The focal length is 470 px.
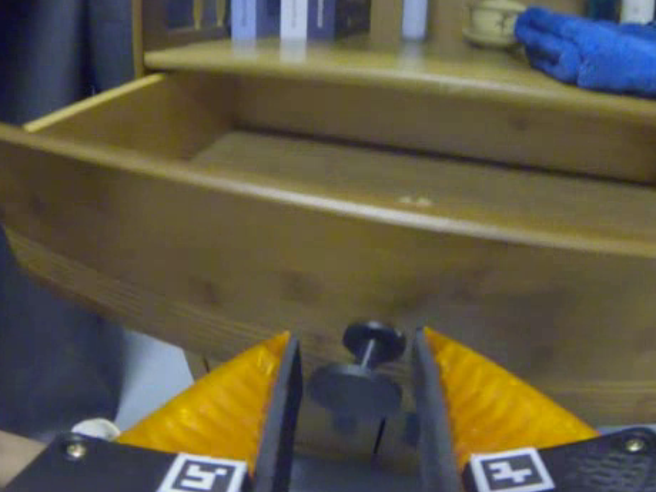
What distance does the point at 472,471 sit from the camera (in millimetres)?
73

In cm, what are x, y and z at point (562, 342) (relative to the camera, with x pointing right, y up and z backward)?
(9.4, -5.0, -17.2)

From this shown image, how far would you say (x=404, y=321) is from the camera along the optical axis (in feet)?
0.609

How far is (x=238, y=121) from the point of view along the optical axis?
52.7cm

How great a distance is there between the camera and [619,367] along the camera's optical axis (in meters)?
0.174

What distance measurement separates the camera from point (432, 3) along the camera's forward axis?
1.906ft

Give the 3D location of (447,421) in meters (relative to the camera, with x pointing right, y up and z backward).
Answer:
(0.026, -0.047, -0.098)

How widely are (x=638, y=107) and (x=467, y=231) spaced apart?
0.267m

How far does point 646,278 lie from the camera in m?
0.141

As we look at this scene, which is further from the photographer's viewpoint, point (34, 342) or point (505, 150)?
point (34, 342)

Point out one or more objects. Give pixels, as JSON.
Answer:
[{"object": "countertop", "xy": [348, 56]}, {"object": "knob", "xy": [364, 368]}]

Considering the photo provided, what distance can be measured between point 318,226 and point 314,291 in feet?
0.125

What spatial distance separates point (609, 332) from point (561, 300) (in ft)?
0.109

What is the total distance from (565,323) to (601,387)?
0.061 m

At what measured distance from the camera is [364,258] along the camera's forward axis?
17.0 centimetres

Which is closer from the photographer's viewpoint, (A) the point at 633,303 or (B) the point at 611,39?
(A) the point at 633,303

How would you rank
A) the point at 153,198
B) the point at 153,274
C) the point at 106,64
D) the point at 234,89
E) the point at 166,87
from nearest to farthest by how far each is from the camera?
the point at 153,198, the point at 153,274, the point at 166,87, the point at 234,89, the point at 106,64

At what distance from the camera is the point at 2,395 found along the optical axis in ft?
2.050
